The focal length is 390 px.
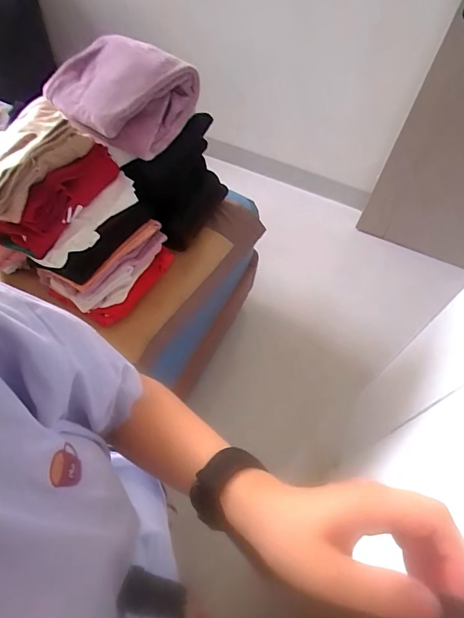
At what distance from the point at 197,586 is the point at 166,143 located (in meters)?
0.853

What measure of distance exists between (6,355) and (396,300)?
1.664m

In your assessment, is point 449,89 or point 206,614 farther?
point 449,89

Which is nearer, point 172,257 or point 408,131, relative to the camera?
point 172,257

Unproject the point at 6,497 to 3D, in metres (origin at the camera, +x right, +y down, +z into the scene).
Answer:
(-0.121, 0.102, 0.209)

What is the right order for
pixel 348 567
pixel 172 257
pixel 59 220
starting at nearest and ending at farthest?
1. pixel 348 567
2. pixel 59 220
3. pixel 172 257

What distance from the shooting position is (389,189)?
1.695m

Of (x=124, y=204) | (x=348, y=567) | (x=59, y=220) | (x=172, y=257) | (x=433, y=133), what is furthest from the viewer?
(x=433, y=133)

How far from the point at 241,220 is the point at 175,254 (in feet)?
0.822

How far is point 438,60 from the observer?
120.4 cm

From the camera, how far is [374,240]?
1.775 meters

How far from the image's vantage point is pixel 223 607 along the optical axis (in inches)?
27.09

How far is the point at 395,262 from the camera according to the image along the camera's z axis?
171.9 centimetres

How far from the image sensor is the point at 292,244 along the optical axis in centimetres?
186.9

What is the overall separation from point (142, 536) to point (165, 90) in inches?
29.18

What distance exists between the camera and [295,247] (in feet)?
6.129

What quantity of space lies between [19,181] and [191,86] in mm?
364

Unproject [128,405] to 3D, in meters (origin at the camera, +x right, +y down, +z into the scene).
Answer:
(-0.090, 0.083, 0.335)

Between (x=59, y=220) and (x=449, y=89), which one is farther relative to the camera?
(x=449, y=89)

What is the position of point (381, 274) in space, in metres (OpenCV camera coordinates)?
(0.665, -0.152, 1.723)

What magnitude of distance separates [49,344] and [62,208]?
0.512m

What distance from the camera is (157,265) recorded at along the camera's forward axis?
3.177ft

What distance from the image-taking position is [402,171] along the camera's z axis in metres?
1.609
